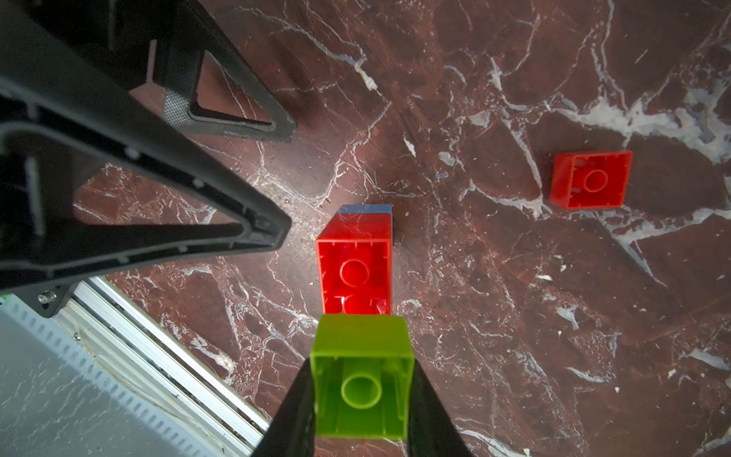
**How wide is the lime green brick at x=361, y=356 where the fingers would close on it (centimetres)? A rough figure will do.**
Roughly 3 cm.

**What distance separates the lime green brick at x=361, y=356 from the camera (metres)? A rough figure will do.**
Roughly 0.08 m.

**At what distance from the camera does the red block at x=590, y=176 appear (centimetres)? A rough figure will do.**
Roughly 16 cm.

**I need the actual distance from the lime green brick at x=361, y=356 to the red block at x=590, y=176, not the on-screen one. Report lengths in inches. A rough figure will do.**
Roughly 7 in.

